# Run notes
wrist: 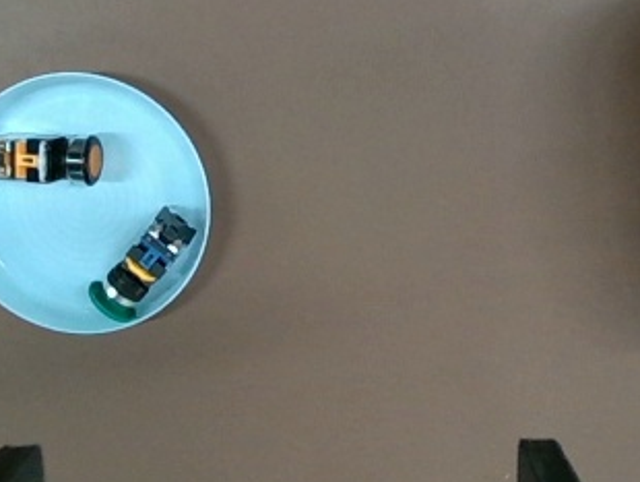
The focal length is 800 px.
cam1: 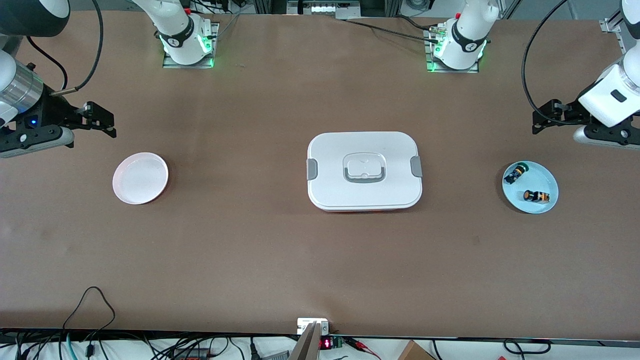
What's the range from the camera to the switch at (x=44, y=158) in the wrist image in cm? 52.4
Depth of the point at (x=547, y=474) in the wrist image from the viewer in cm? 13.6
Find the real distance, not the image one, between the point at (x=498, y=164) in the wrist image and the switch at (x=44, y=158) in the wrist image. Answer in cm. 30.6
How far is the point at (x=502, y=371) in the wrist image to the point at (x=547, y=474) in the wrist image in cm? 46.6
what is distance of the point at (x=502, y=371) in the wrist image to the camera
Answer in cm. 58.9
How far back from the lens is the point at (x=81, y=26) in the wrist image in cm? 54.1
